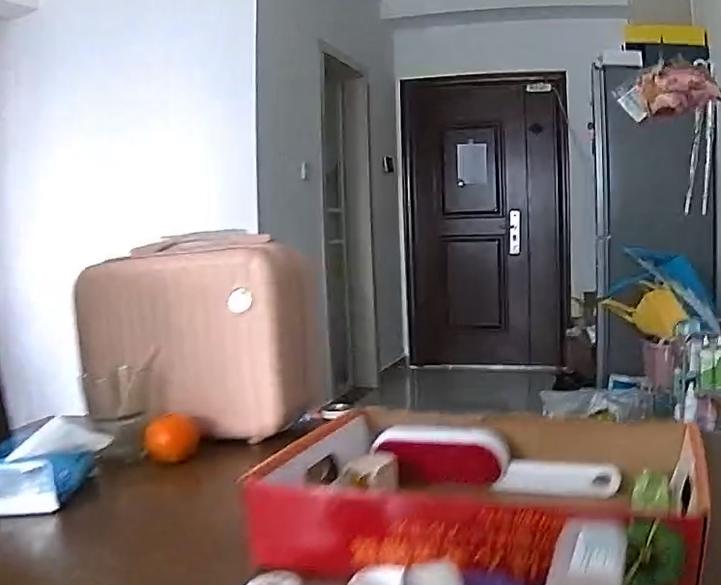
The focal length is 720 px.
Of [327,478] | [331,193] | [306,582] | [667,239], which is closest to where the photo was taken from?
[306,582]

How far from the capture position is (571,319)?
4905 mm

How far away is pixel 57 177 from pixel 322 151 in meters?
1.417

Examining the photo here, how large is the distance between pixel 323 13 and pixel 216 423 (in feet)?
11.284

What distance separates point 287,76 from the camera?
342.6cm

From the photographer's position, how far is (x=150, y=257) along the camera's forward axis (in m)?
0.874

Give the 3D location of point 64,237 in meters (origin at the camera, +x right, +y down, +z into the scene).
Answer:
(-1.507, -0.330, 3.454)

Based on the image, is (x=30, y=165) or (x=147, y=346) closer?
(x=147, y=346)

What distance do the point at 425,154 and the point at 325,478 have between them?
4.709 meters

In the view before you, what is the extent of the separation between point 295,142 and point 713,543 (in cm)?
325.4

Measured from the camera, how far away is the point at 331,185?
425.2 cm

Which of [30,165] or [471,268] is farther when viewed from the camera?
[471,268]

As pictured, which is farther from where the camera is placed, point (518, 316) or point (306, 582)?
point (518, 316)

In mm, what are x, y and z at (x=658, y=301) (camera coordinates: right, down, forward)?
(1187, 8, 2720)

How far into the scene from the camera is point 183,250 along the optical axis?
0.873m

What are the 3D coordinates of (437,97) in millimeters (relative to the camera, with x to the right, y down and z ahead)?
(517, -1433, 5077)

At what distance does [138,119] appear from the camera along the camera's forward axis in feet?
10.689

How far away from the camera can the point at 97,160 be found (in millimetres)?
3353

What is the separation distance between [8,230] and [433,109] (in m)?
2.988

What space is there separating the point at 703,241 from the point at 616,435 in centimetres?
274.6

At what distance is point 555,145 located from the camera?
15.901ft

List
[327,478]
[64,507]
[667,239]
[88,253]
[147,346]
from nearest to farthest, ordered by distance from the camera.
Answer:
[327,478] → [64,507] → [147,346] → [667,239] → [88,253]

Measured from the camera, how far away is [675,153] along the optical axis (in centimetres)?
299.8
